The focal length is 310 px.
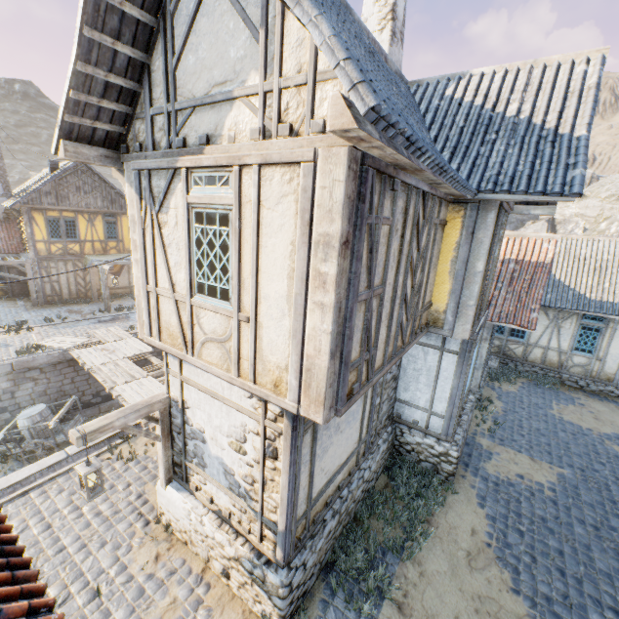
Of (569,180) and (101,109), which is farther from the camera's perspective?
(569,180)

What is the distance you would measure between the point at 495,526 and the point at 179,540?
6832 millimetres

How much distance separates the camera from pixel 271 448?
181 inches

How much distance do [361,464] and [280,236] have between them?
589cm

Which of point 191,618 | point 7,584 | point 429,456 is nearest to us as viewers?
point 7,584

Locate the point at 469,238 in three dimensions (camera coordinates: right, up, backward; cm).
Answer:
(330, 146, -647)

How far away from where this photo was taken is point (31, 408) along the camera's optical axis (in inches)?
480

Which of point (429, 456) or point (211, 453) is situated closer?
point (211, 453)

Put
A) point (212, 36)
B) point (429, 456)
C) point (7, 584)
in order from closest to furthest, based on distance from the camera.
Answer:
point (7, 584)
point (212, 36)
point (429, 456)

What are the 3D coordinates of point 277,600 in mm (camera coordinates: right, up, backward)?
(-484, -4447, -4777)

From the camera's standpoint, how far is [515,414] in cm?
1149

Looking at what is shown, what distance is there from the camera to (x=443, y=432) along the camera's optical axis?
8.17 m

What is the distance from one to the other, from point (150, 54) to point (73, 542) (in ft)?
28.1

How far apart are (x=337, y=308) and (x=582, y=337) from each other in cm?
1554

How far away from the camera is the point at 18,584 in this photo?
2741 mm

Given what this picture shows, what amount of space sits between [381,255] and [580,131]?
508cm

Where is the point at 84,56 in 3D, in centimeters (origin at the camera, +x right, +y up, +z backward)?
(-281, 317, -389)

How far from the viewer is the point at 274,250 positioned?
361 centimetres

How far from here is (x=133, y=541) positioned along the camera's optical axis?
243 inches

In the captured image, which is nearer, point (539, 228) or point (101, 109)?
point (101, 109)

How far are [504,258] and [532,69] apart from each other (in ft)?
21.5

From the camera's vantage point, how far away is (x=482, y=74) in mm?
7403

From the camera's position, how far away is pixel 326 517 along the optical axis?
230 inches
